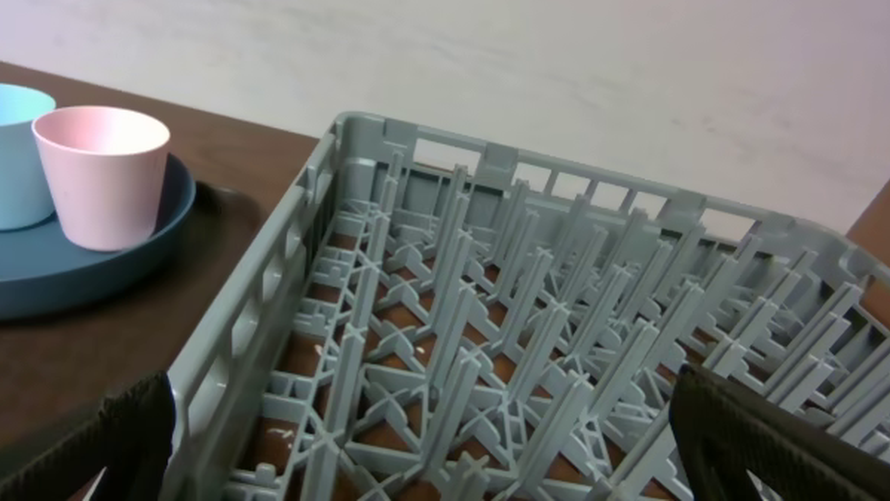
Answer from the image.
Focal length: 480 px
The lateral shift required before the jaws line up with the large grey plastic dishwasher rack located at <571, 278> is 11.9 cm to the right.
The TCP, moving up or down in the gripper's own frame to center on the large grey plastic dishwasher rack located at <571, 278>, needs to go 13.3 cm down.
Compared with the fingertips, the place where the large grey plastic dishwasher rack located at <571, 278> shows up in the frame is higher.
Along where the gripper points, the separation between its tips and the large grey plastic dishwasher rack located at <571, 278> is 28.1 cm.
